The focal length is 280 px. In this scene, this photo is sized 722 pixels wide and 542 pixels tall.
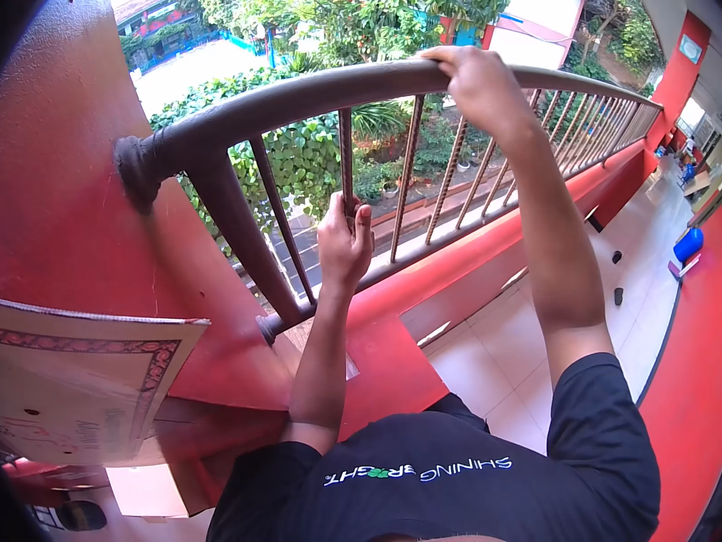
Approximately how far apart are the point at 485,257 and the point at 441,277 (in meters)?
0.171

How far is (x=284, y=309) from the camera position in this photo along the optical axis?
0.498 metres

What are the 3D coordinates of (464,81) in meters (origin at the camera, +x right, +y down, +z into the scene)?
(0.091, -0.172, 0.196)

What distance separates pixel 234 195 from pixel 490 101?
0.260 metres

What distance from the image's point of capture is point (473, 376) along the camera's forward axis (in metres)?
1.640

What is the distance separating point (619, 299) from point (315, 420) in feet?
9.549

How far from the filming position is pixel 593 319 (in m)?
0.214

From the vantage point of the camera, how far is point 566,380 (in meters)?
0.204

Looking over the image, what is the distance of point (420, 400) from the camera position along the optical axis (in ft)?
1.776

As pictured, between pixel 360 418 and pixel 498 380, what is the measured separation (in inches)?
58.17

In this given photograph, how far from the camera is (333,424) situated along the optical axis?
0.390m

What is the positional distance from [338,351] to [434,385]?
0.298m

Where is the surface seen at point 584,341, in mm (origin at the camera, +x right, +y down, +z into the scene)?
(225, 73, 208)

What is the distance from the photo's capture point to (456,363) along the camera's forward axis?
1.710m

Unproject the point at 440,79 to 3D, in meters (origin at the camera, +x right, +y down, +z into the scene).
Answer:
(0.084, -0.214, 0.246)

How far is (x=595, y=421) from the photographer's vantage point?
148 mm

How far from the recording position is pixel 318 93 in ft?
0.697
